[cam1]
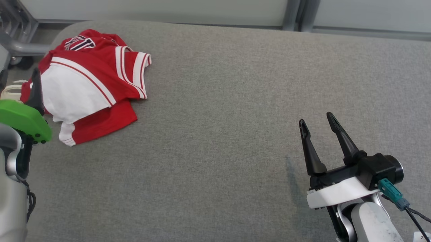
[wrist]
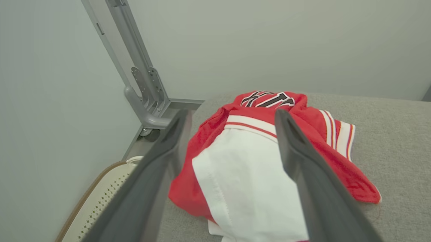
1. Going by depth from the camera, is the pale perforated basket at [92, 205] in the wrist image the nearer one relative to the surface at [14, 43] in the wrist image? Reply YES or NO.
NO
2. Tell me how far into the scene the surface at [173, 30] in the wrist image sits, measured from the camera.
603 mm
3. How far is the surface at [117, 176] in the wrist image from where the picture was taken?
629 mm
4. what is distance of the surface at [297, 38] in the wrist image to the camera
549 mm
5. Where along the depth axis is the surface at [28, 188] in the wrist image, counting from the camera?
443 mm
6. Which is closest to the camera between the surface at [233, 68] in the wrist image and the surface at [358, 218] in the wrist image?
the surface at [358, 218] in the wrist image
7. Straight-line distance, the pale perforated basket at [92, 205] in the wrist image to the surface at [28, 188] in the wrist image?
160 mm
